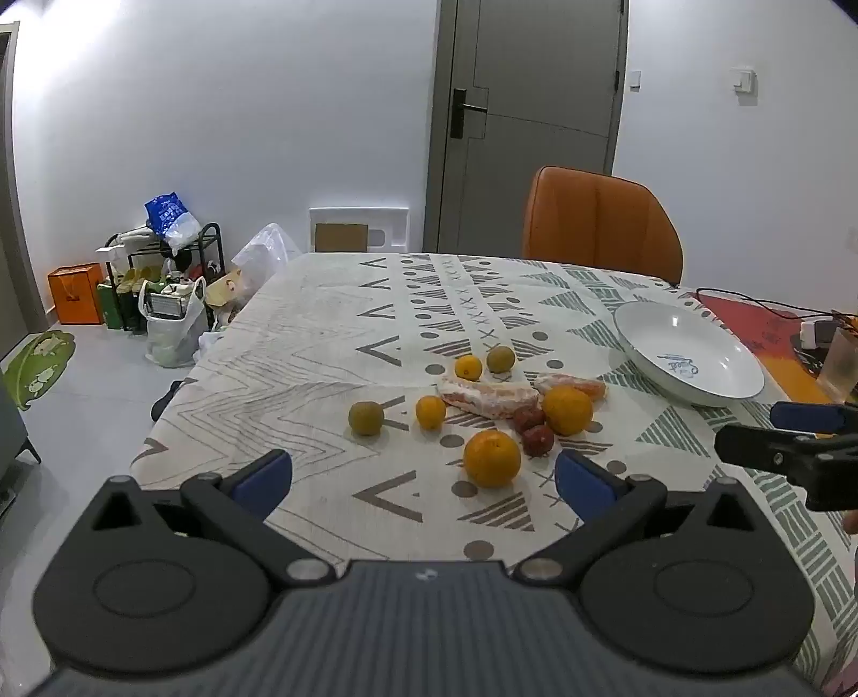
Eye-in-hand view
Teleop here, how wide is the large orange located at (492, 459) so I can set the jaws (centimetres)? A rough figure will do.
about 4cm
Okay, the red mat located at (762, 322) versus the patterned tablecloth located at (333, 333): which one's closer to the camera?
the patterned tablecloth
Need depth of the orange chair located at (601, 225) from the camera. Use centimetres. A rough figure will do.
about 88cm
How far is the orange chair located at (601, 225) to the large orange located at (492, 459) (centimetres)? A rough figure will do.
about 85cm
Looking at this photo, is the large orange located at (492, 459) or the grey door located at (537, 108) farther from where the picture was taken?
the grey door
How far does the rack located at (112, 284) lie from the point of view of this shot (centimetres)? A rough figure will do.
about 155cm
